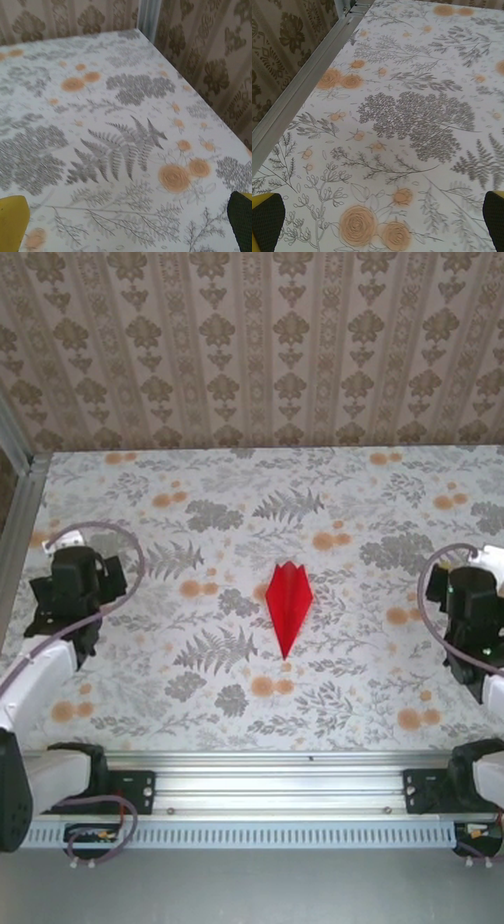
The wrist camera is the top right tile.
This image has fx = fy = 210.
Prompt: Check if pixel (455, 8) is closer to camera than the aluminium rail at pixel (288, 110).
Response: no

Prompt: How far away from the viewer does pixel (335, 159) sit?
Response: approx. 25.5 cm

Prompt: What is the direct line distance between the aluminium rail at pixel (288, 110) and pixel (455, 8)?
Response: approx. 36.8 cm

